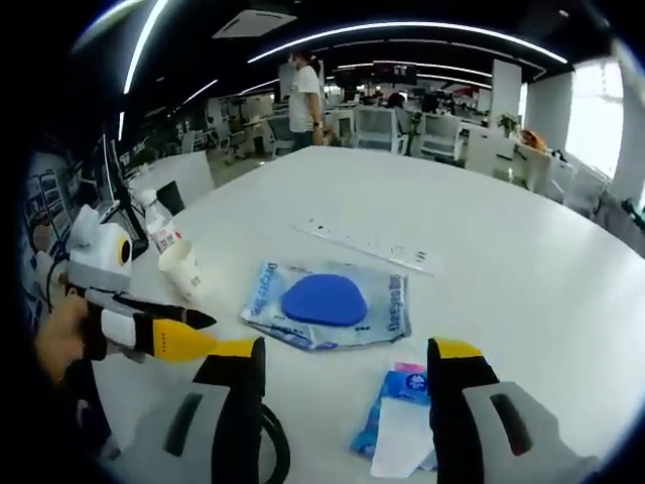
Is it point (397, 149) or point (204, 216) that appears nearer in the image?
point (204, 216)

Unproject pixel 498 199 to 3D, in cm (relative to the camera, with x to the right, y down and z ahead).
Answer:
(48.4, -14.3, 51.0)

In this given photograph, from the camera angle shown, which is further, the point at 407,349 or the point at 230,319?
the point at 230,319

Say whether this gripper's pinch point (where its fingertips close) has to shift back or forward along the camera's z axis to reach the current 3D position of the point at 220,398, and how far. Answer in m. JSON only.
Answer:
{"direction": "back", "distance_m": 0.076}

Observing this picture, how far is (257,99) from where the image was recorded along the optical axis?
14.044 feet

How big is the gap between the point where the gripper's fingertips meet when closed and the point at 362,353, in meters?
0.12

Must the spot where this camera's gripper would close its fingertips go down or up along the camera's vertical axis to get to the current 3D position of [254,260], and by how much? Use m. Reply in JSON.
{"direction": "up", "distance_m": 0.029}

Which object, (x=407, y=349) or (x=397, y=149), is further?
(x=397, y=149)

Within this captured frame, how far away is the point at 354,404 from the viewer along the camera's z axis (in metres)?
0.18

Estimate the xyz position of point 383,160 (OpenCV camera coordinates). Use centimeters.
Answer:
(16.5, -32.3, 75.3)

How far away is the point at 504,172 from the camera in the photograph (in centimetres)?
227.0

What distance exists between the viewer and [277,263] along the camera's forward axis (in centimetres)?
32.1

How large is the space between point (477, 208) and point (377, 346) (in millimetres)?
445

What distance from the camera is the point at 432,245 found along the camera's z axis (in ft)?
1.20

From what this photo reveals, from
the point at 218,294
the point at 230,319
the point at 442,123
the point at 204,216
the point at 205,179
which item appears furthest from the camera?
the point at 442,123

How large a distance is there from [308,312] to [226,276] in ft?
0.59

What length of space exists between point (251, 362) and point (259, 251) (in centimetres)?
32.7

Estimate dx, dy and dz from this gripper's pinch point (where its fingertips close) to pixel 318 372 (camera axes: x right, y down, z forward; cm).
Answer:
(-3.5, 8.8, 8.2)

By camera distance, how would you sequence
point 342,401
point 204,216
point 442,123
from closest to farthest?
1. point 342,401
2. point 204,216
3. point 442,123

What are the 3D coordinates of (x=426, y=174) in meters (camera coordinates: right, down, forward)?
(0.286, -0.235, 0.636)

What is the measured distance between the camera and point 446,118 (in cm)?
194.1

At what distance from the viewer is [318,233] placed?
41.2 cm

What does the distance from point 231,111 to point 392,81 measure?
3.99m

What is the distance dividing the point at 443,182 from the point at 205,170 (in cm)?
204.7

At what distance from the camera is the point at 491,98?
291.5 centimetres

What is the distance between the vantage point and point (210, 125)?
402.3 cm

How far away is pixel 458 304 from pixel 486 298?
0.175 ft
